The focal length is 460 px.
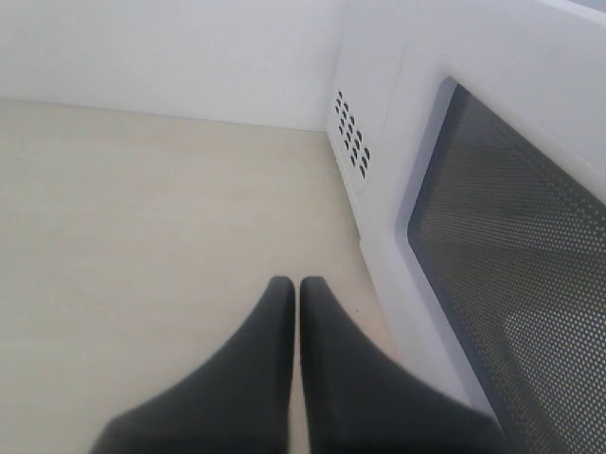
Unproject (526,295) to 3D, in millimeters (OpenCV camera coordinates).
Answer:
(107, 42, 222)

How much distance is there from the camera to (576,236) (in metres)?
0.195

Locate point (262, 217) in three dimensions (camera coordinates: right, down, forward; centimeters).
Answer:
(-4.0, 1.2, 48.5)

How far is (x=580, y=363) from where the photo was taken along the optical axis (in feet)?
0.619

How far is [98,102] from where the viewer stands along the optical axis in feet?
2.102

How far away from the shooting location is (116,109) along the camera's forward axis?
2.122ft

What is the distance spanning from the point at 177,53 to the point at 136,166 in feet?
0.550

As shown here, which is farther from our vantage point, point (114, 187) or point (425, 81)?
point (114, 187)

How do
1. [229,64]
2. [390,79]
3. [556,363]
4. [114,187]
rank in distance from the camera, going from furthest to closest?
[229,64] > [114,187] > [390,79] > [556,363]

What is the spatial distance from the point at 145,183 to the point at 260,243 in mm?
159

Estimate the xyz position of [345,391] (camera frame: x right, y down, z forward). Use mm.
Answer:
(6, 25, 64)

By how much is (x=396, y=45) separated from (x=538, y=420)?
29.3cm

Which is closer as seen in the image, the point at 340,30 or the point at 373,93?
the point at 373,93

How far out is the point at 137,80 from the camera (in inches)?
24.56

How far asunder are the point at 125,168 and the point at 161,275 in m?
0.189

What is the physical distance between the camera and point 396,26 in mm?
393

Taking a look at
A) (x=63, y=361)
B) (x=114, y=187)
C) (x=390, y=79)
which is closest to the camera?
(x=63, y=361)

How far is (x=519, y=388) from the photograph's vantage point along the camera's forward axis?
0.223 metres

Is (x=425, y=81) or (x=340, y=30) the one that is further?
(x=340, y=30)

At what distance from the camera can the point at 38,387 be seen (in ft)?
0.964

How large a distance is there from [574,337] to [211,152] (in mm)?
473

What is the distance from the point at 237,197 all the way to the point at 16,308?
0.764 ft

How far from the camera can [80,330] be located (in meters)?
0.335
